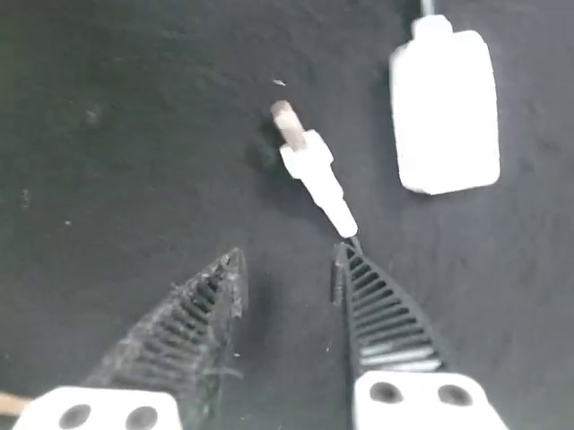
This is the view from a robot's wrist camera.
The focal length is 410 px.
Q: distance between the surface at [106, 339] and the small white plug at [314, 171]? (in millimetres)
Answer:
96mm
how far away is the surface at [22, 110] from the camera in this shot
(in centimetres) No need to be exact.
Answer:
13cm
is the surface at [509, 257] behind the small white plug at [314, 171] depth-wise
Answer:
yes
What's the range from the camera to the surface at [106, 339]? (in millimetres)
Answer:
147mm
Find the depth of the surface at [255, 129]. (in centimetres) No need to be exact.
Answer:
14cm
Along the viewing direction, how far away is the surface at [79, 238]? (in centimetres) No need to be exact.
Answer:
14cm
